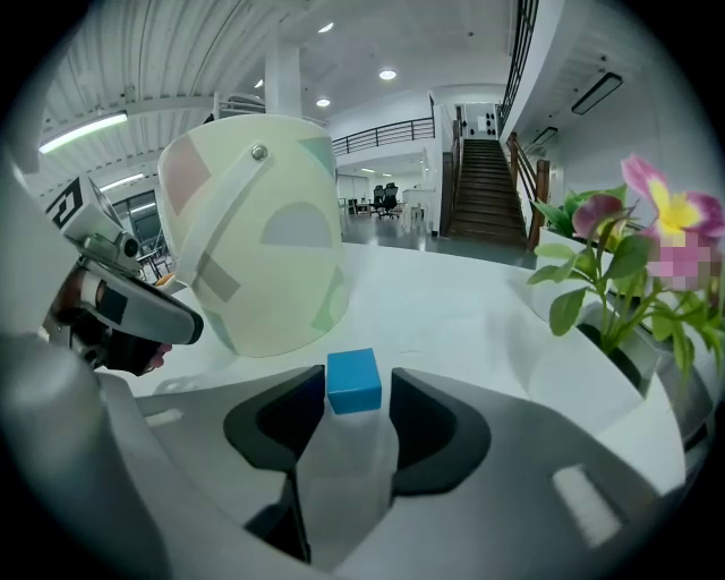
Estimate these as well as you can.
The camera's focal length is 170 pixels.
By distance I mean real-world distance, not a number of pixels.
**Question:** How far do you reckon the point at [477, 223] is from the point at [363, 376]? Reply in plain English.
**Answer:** Estimated: 3054 mm.

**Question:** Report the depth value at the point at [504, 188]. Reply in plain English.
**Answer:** Approximately 2325 mm.

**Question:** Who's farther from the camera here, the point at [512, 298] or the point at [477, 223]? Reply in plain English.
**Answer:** It's the point at [477, 223].

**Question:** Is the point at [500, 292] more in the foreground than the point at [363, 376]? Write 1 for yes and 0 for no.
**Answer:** 0

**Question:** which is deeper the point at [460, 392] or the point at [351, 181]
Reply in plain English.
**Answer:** The point at [351, 181] is the farther one.

